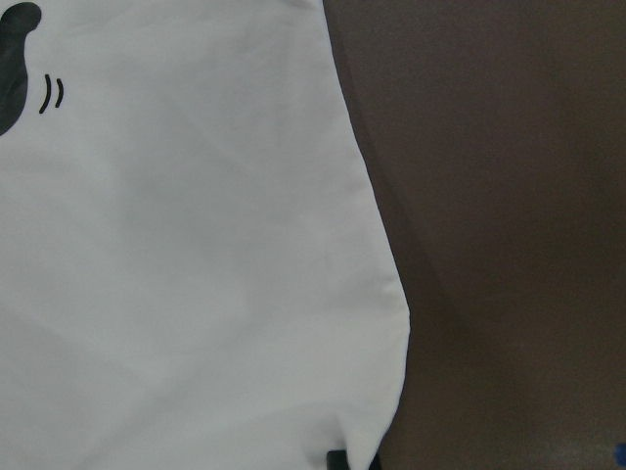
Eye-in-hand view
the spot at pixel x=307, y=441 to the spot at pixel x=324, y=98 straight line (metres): 0.164
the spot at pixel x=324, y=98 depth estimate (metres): 0.224
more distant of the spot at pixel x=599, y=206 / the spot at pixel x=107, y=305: spot at pixel x=107, y=305
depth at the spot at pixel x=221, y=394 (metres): 0.226
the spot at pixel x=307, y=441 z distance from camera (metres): 0.209
